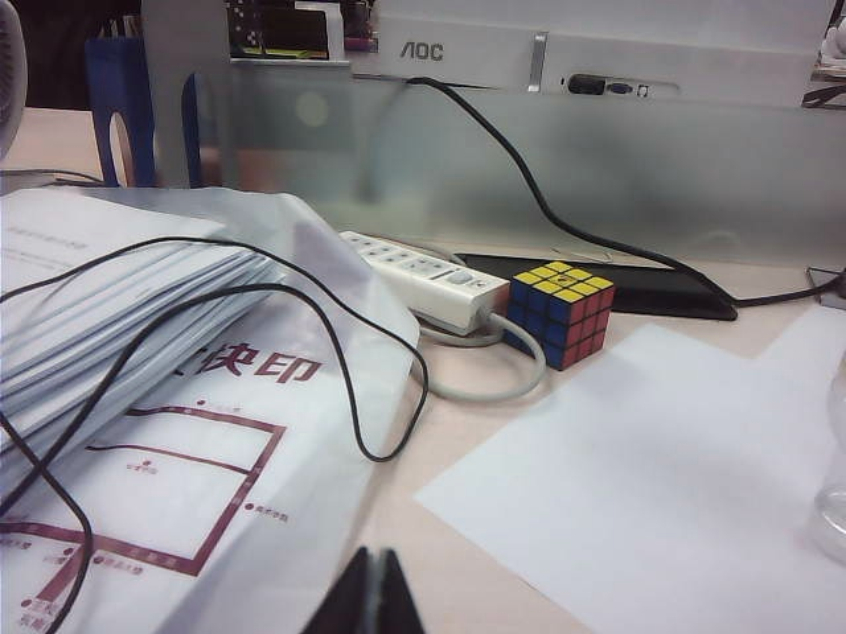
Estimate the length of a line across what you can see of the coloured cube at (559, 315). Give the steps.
Actual size: about 7.6 cm
Edges: (509, 304), (606, 326)
Size in pixels = sqrt((606 - 509)^2 + (326 - 304)^2) = 99 px
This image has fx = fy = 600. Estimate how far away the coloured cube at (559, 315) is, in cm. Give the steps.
Depth = focal length * actual size / size in pixels = 600 * 7.6 / 99 = 46.1 cm
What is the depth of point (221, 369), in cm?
37.9
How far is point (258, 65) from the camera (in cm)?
60.6
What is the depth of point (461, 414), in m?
0.40
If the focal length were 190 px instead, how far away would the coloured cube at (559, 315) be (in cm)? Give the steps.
Depth = focal length * actual size / size in pixels = 190 * 7.6 / 99 = 14.6 cm
